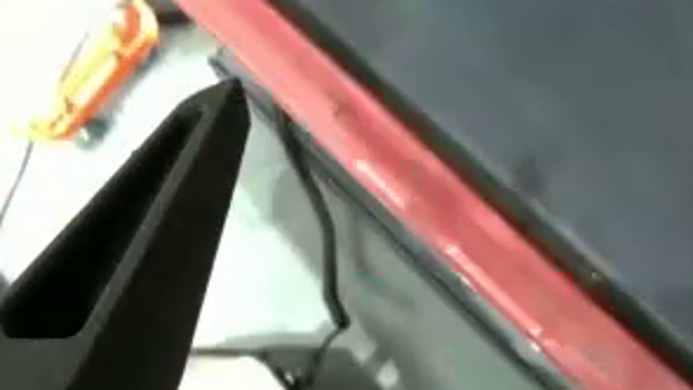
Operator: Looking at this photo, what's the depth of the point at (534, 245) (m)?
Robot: The point at (534, 245) sits about 0.275 m away.
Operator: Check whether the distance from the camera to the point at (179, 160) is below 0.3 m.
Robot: Yes
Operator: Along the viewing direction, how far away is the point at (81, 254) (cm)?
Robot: Maybe 9.9 cm.
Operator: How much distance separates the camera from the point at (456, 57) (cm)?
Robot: Depth: 29.9 cm.
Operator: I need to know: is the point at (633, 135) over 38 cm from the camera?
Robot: No
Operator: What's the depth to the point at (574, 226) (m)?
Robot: Close to 0.270 m.
